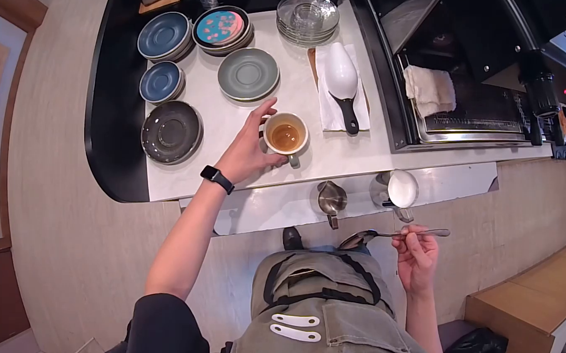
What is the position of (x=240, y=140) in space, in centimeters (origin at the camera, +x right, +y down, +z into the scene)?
(-7.5, -6.5, 45.2)

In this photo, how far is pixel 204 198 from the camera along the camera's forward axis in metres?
0.418

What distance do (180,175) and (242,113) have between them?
201 mm

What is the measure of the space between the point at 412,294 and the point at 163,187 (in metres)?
0.582

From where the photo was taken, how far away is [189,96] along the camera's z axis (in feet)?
1.892

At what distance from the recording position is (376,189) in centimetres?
62.7

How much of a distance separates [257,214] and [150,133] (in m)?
0.329

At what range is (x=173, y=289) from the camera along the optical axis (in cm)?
34.4

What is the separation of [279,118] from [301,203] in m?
0.214

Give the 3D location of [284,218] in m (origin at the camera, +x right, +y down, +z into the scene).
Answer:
(0.005, 0.103, 0.623)

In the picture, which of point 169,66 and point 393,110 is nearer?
point 393,110

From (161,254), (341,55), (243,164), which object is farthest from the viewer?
(341,55)

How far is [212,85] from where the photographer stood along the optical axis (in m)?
0.578

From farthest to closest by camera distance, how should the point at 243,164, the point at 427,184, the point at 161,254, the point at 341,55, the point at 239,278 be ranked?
1. the point at 239,278
2. the point at 427,184
3. the point at 341,55
4. the point at 243,164
5. the point at 161,254

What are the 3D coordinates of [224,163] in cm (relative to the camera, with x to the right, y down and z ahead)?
(-10.6, -2.4, 45.9)

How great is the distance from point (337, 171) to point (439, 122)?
0.249 metres

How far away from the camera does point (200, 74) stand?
581 mm

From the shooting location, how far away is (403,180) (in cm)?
55.5

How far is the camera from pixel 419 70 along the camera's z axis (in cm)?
41.4

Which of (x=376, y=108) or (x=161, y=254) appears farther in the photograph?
(x=376, y=108)

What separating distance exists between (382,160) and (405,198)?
10.2cm

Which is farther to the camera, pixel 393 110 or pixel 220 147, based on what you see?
pixel 220 147

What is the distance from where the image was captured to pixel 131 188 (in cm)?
53.5
